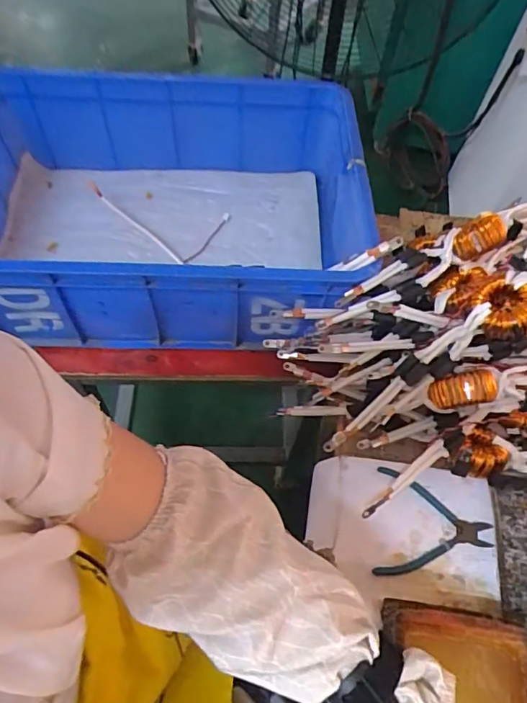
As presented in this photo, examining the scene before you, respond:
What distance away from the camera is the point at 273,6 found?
1.991 metres

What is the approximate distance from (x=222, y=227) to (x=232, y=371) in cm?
27.1

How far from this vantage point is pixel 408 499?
610mm

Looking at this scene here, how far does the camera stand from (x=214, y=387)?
4.062 ft

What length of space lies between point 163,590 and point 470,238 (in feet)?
1.828

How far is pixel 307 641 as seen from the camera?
333 mm

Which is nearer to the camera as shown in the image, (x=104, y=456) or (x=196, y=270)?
(x=104, y=456)

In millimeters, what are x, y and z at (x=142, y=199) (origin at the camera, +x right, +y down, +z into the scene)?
(-221, -279, 905)

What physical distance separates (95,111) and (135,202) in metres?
0.161

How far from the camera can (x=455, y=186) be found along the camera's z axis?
173.8 centimetres

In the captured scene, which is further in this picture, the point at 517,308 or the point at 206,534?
the point at 517,308

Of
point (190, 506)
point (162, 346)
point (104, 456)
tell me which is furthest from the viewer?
point (162, 346)

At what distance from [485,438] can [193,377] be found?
16.69 inches

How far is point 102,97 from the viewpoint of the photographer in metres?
0.823

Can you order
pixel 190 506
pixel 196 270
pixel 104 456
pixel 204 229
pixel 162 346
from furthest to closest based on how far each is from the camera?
pixel 204 229
pixel 162 346
pixel 196 270
pixel 190 506
pixel 104 456

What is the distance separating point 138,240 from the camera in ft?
2.764

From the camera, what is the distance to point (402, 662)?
34.3 cm

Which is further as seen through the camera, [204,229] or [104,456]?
[204,229]

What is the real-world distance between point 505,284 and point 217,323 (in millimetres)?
386

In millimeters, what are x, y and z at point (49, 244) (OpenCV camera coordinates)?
(-373, -186, 858)

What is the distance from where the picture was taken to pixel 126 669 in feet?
1.683

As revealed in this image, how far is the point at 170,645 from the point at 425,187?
1.894m

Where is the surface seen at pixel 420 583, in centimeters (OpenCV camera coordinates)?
(17.7, 26.2, 55.7)
